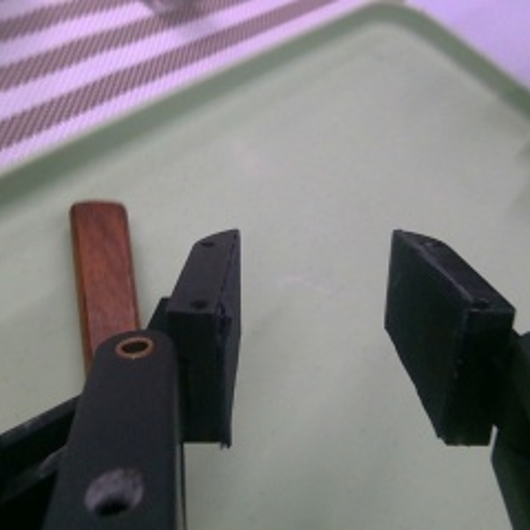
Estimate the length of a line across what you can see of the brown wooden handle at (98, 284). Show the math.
Real span ~ 1.5 cm
Opposite edges: (75, 286), (133, 281)
Apparent span = sqrt((133 - 75)**2 + (286 - 281)**2) = 58 px
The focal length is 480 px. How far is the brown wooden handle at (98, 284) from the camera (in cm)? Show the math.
Distance = focal length * real span / apparent span = 480 * 1.5 / 58 = 12.4 cm
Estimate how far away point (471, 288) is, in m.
0.078
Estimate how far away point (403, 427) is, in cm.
14.8
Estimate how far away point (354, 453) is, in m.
0.138
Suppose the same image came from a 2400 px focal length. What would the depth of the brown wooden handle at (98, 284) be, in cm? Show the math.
Distance = focal length * real span / apparent span = 2400 * 1.5 / 58 = 62.1 cm
